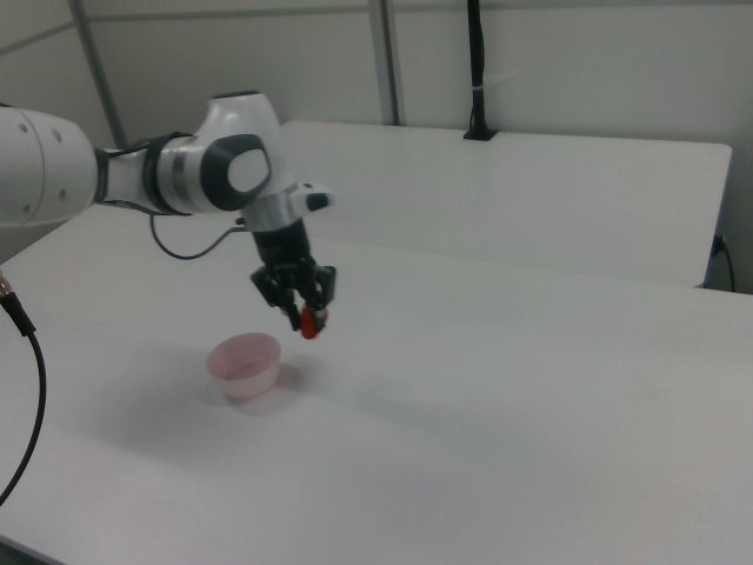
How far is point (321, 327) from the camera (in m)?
1.060
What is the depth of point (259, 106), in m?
0.912
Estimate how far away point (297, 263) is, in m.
1.012
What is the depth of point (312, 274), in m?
1.032
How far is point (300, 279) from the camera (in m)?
1.022
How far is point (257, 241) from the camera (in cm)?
99.2
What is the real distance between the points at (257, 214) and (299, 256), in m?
0.086
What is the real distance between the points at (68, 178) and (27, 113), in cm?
7.0
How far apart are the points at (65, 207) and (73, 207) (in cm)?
1.0
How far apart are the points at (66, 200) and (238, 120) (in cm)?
27.5
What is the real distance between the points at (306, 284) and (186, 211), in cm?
20.9
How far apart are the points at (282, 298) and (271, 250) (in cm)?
9.4
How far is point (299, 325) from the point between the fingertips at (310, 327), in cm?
2.0
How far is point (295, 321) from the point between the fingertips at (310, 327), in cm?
2.3
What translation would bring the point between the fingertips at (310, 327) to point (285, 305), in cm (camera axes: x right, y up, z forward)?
-3.5, 3.4, -1.9
